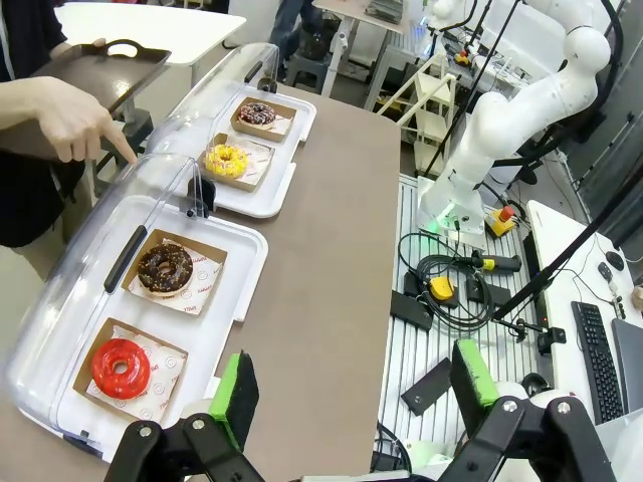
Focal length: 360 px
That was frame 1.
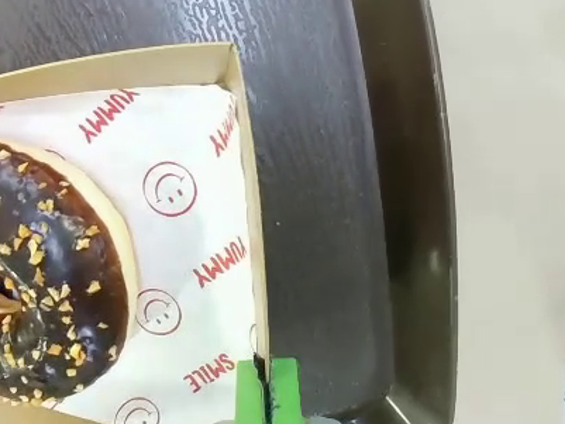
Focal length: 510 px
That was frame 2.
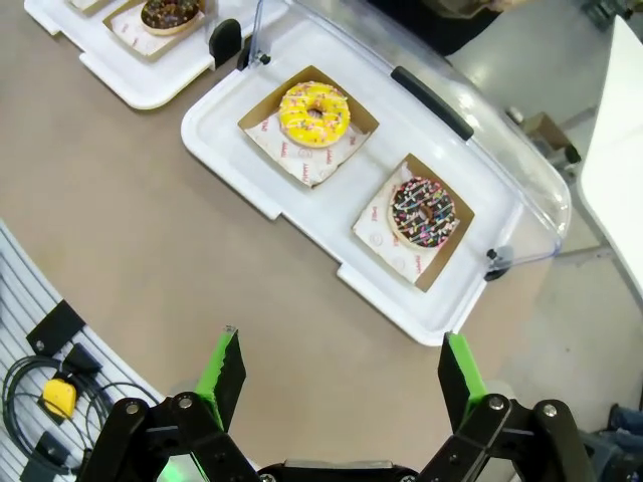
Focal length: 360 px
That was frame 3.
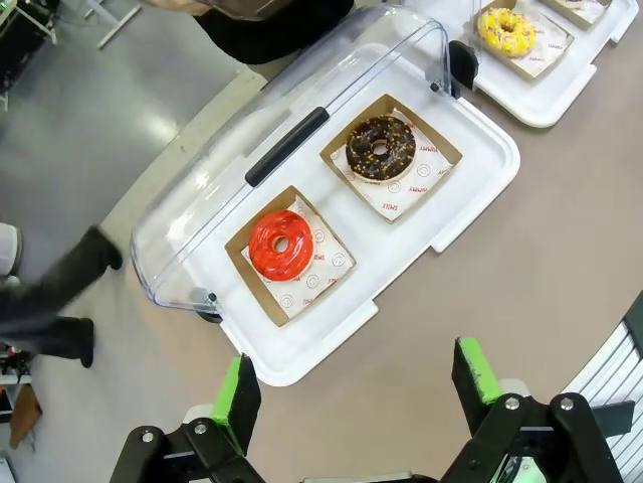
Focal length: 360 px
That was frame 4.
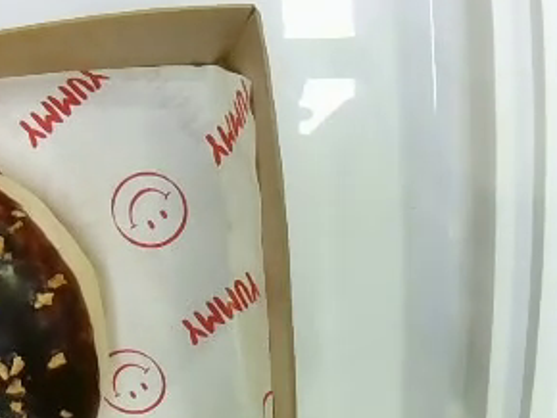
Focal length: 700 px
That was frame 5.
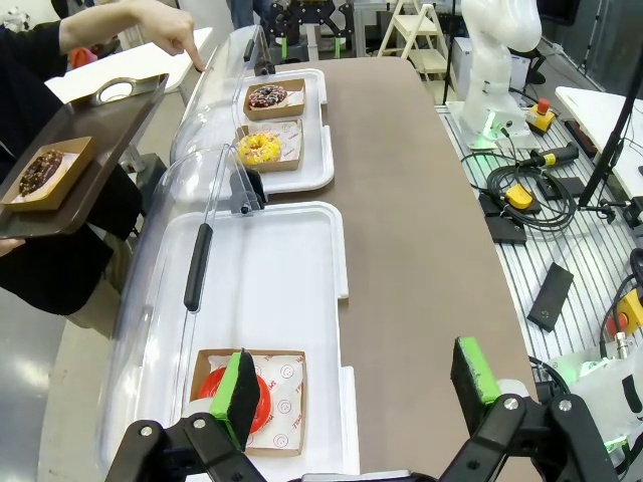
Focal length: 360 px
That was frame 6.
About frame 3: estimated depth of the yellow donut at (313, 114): 0.478 metres
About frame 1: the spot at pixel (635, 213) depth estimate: 2.027 metres
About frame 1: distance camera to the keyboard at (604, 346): 0.809 metres
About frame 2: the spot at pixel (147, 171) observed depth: 0.150 metres
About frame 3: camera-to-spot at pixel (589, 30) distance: 2.235 metres
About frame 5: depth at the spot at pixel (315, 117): 0.155 metres
